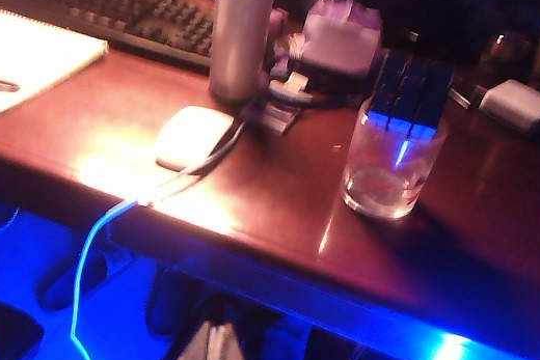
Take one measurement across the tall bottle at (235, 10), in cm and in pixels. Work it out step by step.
Actual size: about 6.0 cm
Edge pixels: (216, 8), (269, 14)
Apparent size = sqrt((269 - 216)^2 + (14 - 8)^2) = 53 px
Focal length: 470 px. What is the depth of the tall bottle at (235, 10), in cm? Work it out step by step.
Depth = focal length * actual size / apparent size = 470 * 6.0 / 53 = 53.2 cm
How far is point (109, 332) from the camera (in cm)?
114.8
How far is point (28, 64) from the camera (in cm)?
57.7
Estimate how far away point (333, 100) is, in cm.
61.2
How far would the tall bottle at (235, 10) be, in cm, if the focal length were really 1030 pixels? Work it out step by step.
Depth = focal length * actual size / apparent size = 1030 * 6.0 / 53 = 116.6 cm
